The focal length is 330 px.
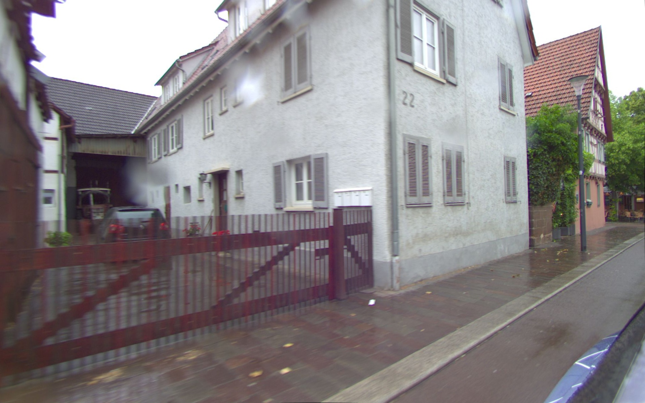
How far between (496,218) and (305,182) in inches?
195

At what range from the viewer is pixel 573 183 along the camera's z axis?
14883 mm

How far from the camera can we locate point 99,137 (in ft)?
57.2

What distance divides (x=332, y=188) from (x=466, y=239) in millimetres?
3266

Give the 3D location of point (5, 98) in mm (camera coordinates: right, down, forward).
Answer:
(-3464, -1058, 3697)

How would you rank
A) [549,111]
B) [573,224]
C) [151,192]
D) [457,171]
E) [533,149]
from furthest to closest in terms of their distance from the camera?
[151,192]
[573,224]
[549,111]
[533,149]
[457,171]

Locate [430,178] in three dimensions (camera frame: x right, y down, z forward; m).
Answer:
(2.19, -0.36, 6.48)

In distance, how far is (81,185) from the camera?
19528 millimetres

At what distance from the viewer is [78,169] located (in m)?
19.4

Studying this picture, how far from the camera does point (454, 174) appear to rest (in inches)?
279

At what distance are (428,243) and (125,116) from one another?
80.0ft

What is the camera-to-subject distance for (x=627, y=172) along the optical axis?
1178 inches

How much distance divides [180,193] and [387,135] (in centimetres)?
1090

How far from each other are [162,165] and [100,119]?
32.6 ft

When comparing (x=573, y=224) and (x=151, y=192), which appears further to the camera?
(x=151, y=192)

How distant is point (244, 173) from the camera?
31.4 feet

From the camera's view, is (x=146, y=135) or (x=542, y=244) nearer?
(x=542, y=244)

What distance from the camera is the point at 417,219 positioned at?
6.12 m

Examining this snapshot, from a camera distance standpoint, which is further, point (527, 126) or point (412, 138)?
point (527, 126)

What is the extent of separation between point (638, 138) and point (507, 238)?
27.6 meters

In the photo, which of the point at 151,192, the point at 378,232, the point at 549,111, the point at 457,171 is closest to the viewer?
the point at 378,232

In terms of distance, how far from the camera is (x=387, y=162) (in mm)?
5606

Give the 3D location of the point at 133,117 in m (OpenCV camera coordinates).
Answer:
(-13.31, -5.57, 24.06)
